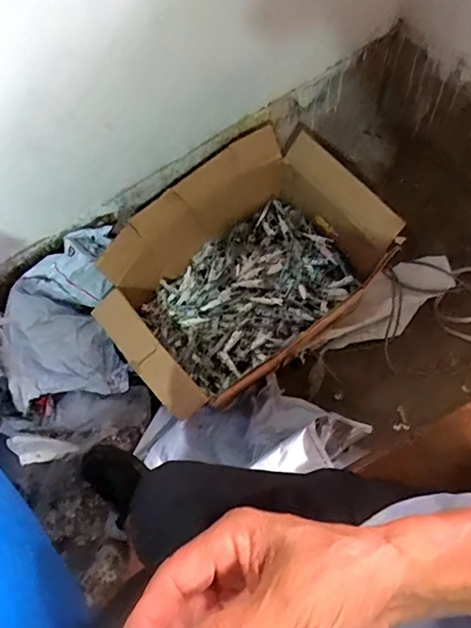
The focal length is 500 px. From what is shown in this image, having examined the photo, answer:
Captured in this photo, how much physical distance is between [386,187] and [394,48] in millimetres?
417

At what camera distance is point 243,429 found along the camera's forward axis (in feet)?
3.105

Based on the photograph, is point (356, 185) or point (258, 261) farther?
point (258, 261)

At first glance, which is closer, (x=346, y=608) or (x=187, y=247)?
(x=346, y=608)

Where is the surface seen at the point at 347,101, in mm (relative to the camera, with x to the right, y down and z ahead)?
(277, -530, 1238)

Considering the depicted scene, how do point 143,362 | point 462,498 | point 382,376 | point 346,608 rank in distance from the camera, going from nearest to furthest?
point 346,608, point 462,498, point 143,362, point 382,376

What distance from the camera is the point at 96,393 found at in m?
0.941

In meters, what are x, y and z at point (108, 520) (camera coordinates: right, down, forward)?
(-0.243, 0.396, 0.954)

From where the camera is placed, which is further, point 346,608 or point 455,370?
point 455,370

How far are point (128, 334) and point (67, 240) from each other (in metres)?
0.203

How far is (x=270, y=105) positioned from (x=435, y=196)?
597 millimetres

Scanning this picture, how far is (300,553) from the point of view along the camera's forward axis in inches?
9.97

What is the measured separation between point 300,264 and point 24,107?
1.876 ft

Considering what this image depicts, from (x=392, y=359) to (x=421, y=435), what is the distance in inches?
20.52

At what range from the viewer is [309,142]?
0.913m

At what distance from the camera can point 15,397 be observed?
88.9 cm

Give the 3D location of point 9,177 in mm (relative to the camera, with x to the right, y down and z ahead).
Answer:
(-360, -218, 793)

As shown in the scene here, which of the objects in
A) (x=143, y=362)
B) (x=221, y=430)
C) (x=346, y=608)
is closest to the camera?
(x=346, y=608)

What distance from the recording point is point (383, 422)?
1109 mm

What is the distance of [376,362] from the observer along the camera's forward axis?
3.545ft

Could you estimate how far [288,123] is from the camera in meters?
1.091

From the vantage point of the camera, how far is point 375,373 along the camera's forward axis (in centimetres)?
109.1

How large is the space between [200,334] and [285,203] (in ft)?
1.098
